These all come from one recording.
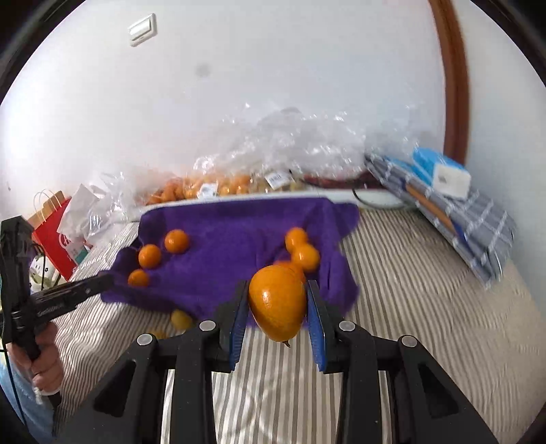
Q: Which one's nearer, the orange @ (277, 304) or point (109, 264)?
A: the orange @ (277, 304)
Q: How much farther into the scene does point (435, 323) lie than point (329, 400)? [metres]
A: about 0.03 m
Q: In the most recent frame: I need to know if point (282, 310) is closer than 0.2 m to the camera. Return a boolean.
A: true
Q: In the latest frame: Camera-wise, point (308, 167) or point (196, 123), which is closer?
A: point (308, 167)
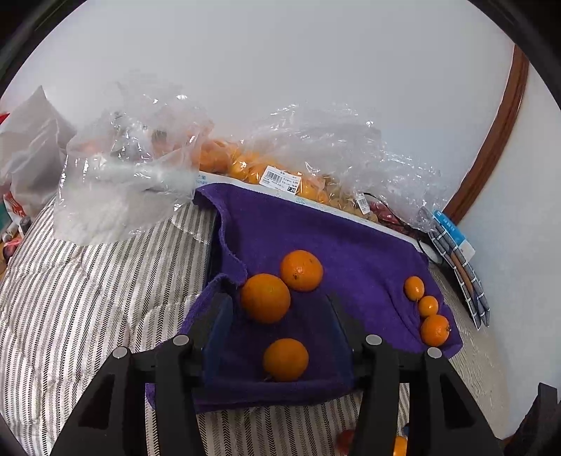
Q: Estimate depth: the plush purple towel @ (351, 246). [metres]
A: about 0.30 m
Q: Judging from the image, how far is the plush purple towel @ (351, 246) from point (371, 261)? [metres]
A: about 0.04 m
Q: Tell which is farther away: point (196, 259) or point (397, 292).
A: point (397, 292)
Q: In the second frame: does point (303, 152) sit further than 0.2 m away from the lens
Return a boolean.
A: true
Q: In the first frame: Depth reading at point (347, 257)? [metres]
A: about 0.27 m
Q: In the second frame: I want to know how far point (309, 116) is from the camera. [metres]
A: about 0.34 m
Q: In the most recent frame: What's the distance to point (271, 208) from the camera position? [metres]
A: about 0.25 m
